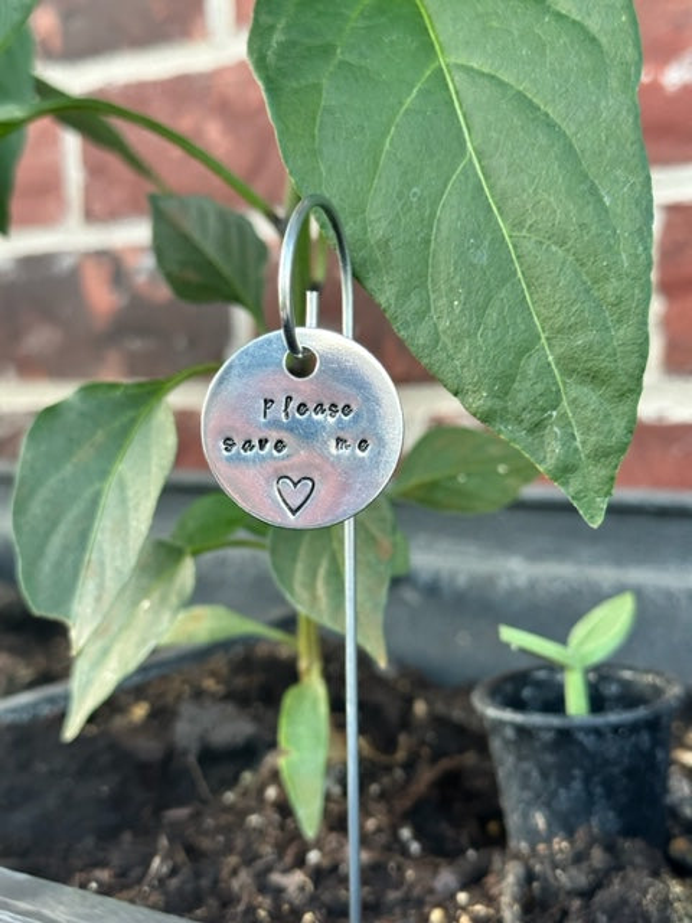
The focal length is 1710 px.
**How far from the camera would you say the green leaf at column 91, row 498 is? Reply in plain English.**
From the viewpoint of this photo, the green leaf at column 91, row 498 is 34.5 centimetres away.

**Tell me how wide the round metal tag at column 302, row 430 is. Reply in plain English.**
The real width of the round metal tag at column 302, row 430 is roughly 3.3 centimetres.

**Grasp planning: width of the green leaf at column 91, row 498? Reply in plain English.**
To grasp the green leaf at column 91, row 498, the gripper must open about 2.8 centimetres.

